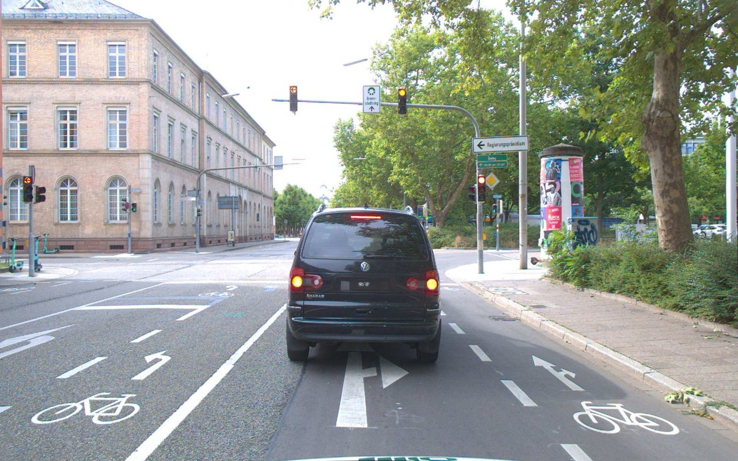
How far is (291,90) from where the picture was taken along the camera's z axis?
20656 mm

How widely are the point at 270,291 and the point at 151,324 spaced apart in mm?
5292

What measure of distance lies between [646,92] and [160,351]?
10.5 meters

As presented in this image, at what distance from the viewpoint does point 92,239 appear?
125 ft

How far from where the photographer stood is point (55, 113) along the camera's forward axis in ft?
125

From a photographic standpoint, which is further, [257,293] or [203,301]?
[257,293]

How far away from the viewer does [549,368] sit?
696 centimetres

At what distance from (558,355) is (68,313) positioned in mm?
8574

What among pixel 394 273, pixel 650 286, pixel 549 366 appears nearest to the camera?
pixel 394 273

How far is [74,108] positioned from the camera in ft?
125

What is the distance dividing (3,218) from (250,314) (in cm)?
1518

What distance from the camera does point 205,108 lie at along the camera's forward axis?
167ft

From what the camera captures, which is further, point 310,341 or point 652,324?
point 652,324

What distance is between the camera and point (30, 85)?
37.9 meters

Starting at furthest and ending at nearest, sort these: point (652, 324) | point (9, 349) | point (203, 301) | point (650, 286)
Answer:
point (203, 301) > point (650, 286) > point (652, 324) > point (9, 349)

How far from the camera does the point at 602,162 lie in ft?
140

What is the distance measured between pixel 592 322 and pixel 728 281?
207 centimetres

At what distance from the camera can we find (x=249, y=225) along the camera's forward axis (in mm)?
71043

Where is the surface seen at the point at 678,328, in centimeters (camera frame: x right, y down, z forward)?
(429, 137, 876)

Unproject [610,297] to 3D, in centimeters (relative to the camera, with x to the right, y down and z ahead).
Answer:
(462, 132, 1217)

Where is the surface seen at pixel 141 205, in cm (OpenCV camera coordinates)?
(-1432, -122, 3804)

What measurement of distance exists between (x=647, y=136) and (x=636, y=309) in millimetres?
3089

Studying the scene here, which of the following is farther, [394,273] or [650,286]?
[650,286]
